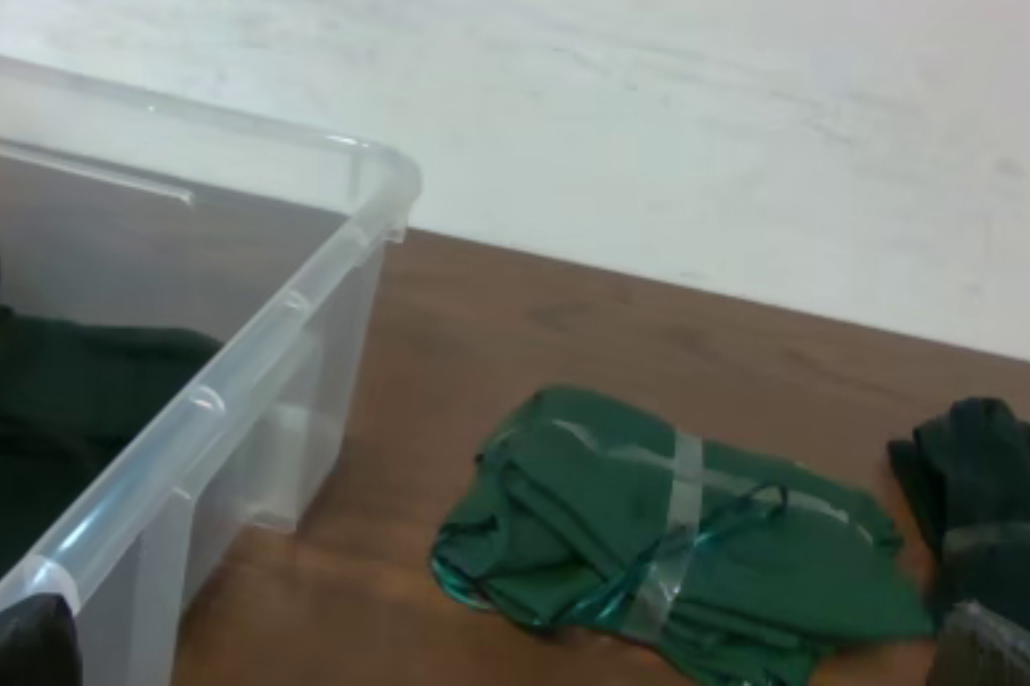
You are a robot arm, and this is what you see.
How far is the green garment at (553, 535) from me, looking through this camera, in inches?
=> 12.4 inches
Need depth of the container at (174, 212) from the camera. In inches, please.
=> 14.3 inches
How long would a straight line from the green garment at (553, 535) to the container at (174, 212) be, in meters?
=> 0.206 meters
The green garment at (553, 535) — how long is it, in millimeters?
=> 168 millimeters
